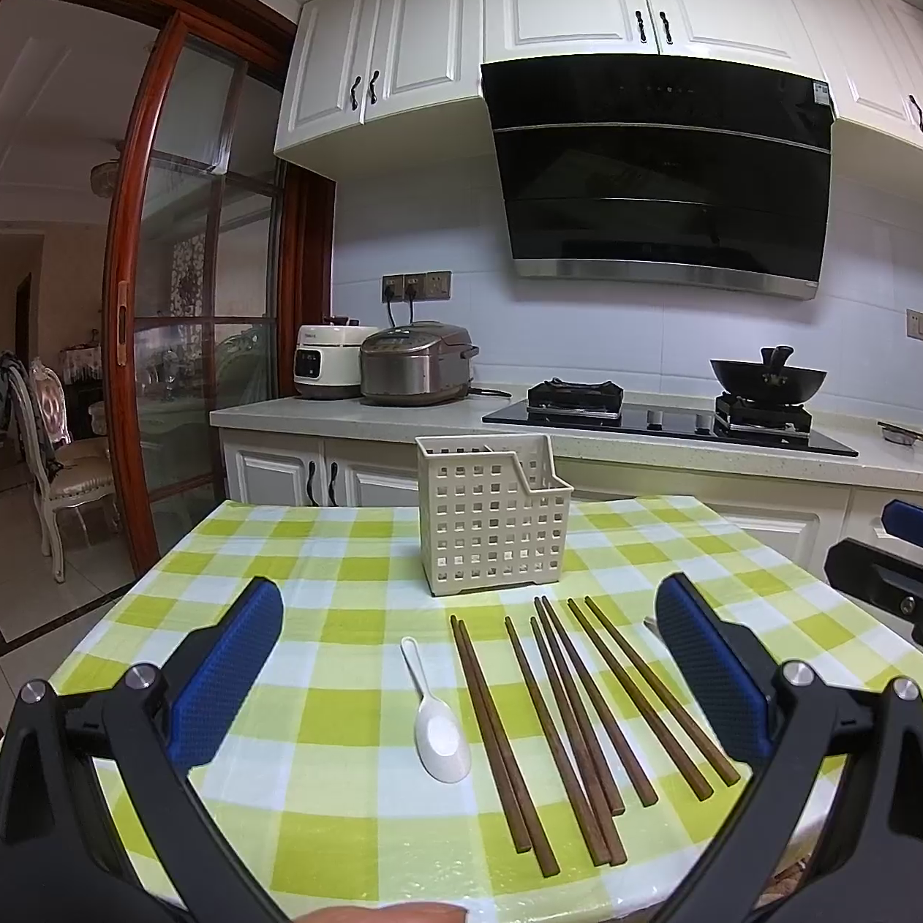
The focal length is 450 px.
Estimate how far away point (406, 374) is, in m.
1.11
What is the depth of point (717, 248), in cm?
98.8
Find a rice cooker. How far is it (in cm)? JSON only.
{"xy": [327, 349], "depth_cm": 124.7}
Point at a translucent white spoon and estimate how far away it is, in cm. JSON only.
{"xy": [441, 742], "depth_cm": 23.7}
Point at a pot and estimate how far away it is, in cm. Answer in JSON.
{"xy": [766, 382], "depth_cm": 80.5}
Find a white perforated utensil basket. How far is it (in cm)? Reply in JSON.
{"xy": [494, 502], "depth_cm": 43.1}
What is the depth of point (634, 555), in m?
0.53
